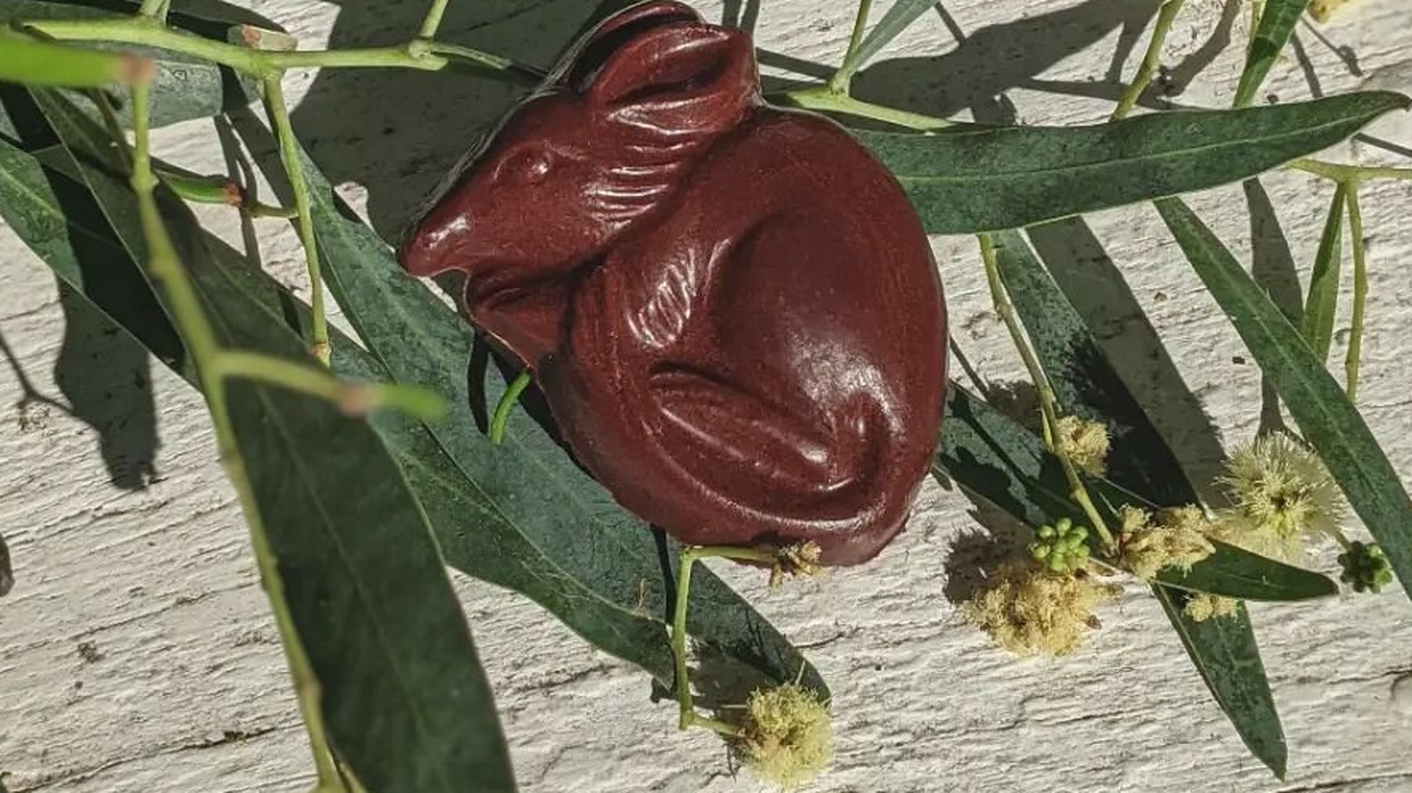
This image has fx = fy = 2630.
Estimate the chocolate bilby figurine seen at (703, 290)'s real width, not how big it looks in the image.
0.031 meters

